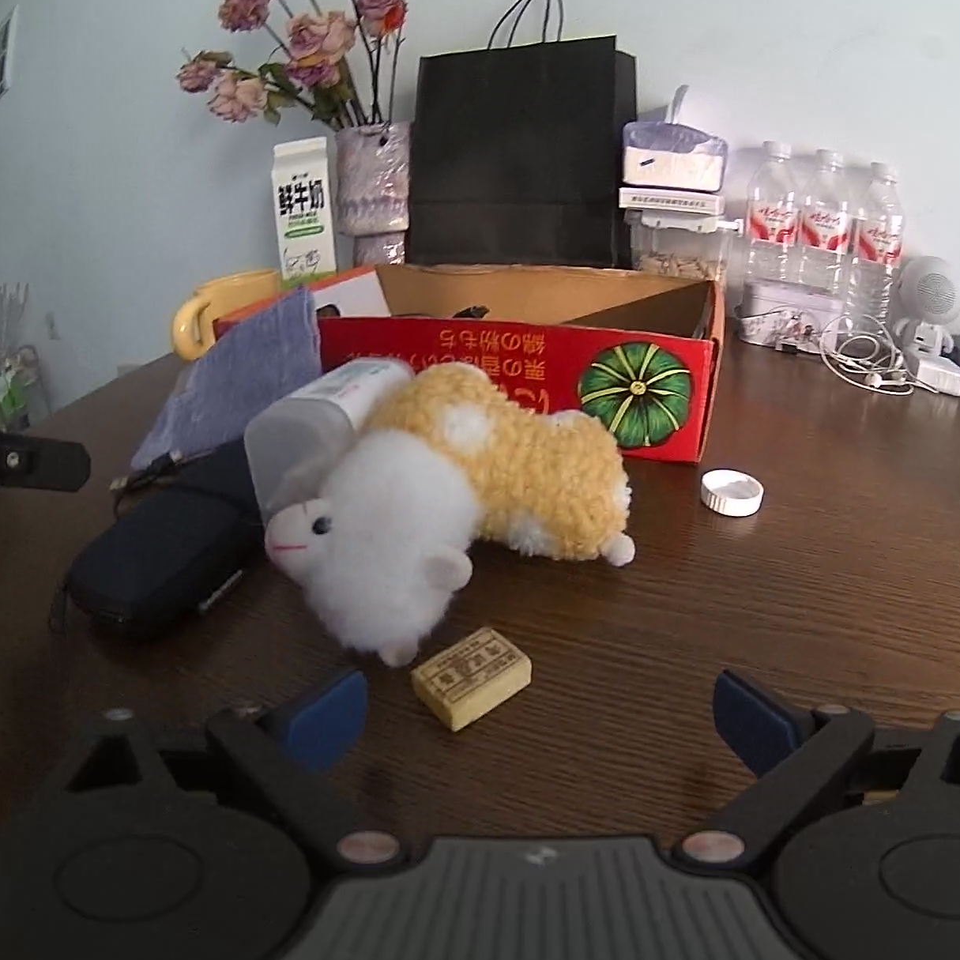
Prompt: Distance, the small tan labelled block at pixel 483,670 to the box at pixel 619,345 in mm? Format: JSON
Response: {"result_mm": 182}

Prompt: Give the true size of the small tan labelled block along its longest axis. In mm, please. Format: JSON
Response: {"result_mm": 34}

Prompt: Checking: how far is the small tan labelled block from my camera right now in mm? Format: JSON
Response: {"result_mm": 174}

